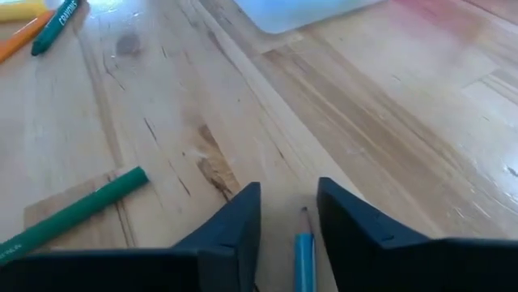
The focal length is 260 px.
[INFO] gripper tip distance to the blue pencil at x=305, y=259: 3 centimeters
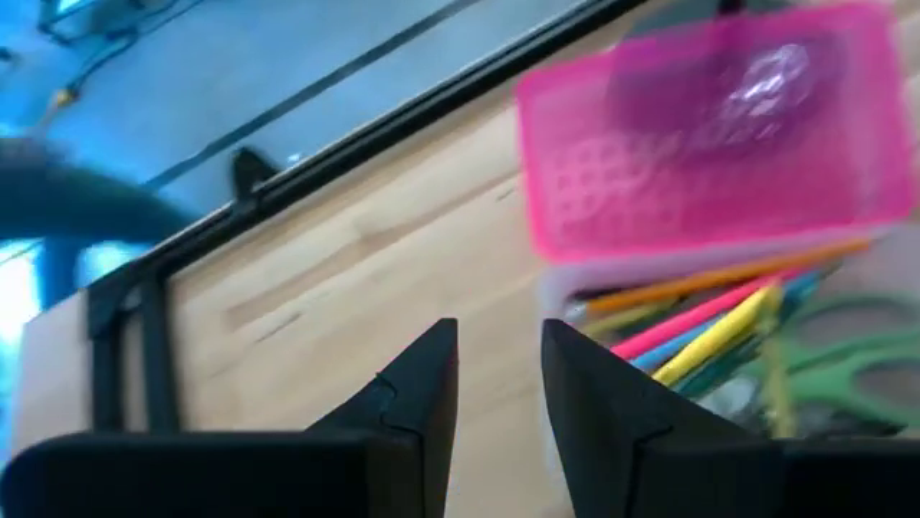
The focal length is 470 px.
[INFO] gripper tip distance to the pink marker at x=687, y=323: 21 centimeters
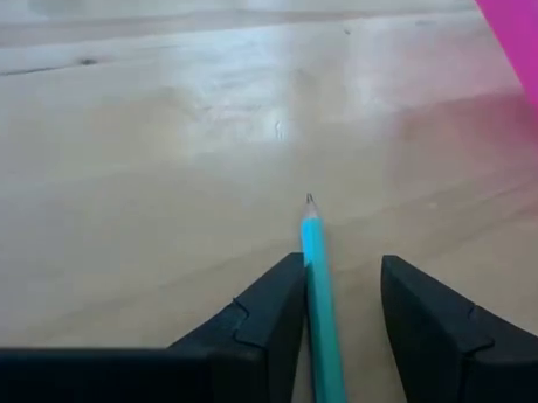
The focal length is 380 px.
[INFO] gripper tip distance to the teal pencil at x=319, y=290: 2 centimeters
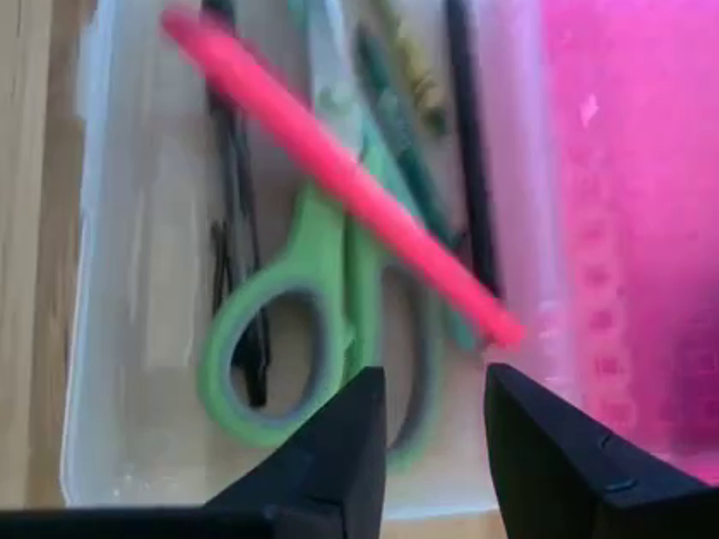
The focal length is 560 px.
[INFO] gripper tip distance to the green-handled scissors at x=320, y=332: 6 centimeters
